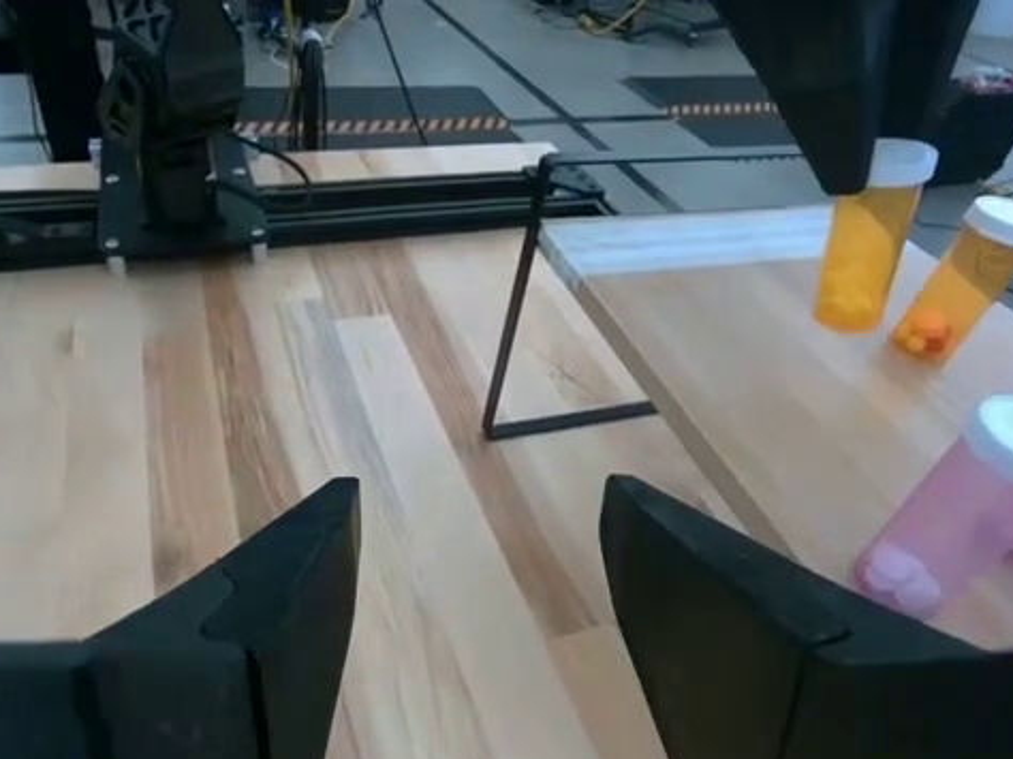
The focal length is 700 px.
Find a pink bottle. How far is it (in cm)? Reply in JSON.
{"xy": [1011, 473], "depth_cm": 15.2}
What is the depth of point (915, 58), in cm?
21.7
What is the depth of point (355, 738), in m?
0.292
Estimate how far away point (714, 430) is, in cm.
23.8
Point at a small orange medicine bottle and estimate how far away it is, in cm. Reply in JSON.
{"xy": [873, 214], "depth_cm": 22.8}
